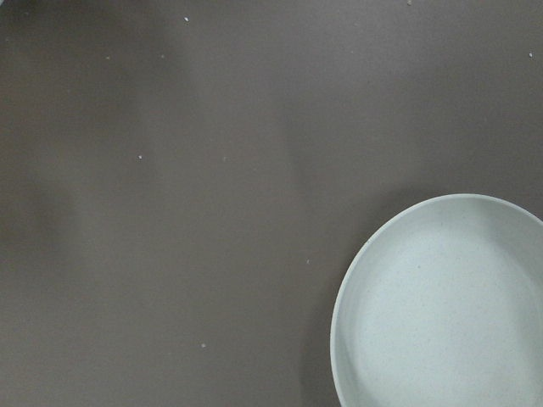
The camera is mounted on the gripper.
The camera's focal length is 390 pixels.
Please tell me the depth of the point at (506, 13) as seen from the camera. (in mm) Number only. 320
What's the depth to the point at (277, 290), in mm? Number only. 273
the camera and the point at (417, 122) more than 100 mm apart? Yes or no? Yes
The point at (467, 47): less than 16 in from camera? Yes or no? Yes
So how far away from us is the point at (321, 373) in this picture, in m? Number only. 0.270
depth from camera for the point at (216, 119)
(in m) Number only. 0.281
